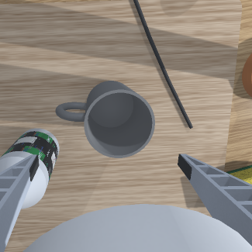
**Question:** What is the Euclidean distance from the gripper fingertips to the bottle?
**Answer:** 16 cm

